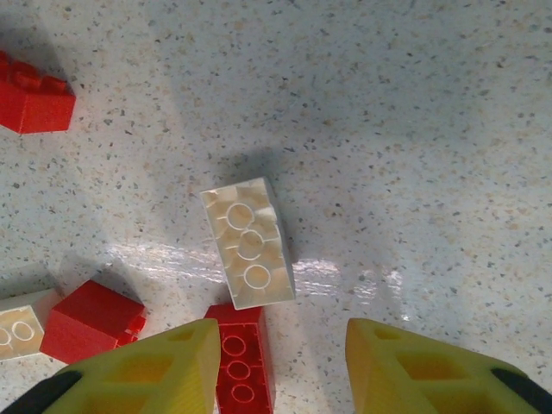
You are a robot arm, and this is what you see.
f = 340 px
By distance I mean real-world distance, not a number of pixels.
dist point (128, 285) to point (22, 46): 0.139 metres
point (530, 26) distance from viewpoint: 0.146 metres
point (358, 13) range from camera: 0.151 metres
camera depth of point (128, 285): 0.204 metres
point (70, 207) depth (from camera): 0.193 metres
